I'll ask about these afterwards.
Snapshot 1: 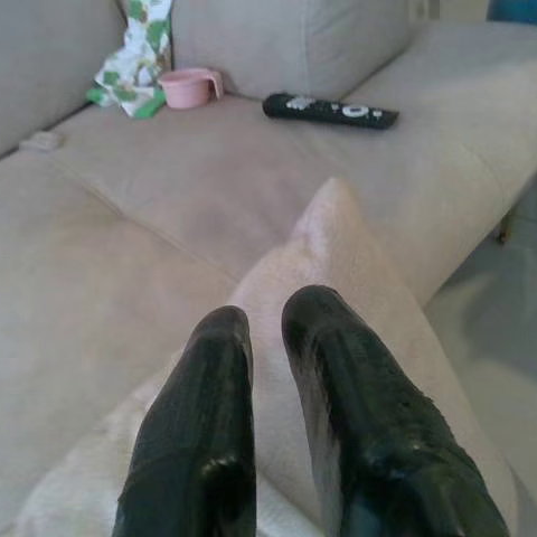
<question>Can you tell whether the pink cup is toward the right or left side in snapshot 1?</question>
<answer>Left.</answer>
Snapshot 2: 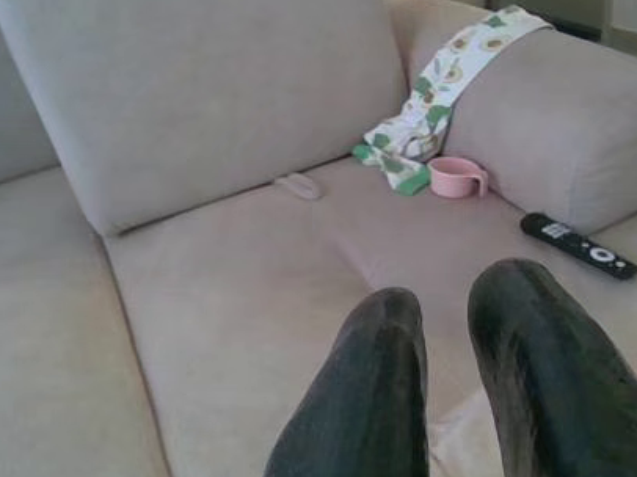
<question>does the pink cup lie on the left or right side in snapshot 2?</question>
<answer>Right.</answer>
